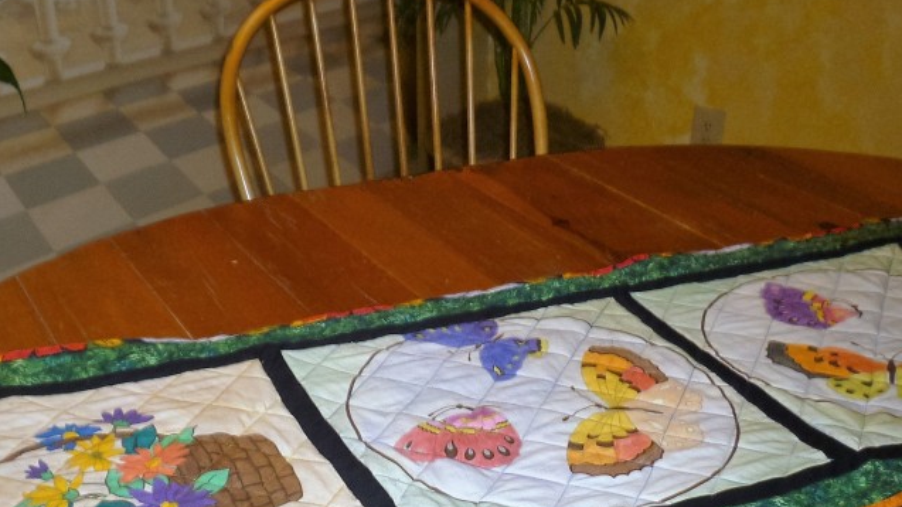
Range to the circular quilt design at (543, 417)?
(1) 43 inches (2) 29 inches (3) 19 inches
1

